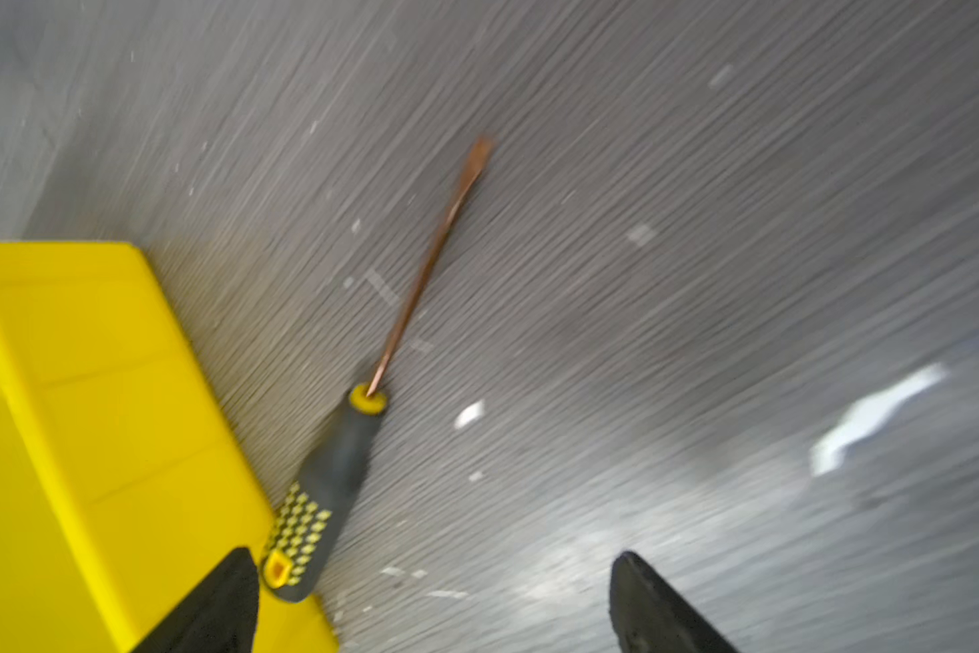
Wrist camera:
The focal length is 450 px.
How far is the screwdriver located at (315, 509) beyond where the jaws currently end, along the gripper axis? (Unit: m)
0.07 metres
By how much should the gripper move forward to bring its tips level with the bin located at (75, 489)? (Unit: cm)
5 centimetres
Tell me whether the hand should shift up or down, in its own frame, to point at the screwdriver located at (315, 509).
down
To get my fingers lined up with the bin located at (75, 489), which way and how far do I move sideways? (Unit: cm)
13 centimetres left
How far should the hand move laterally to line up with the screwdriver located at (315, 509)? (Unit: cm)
5 centimetres left
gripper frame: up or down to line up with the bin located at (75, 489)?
down
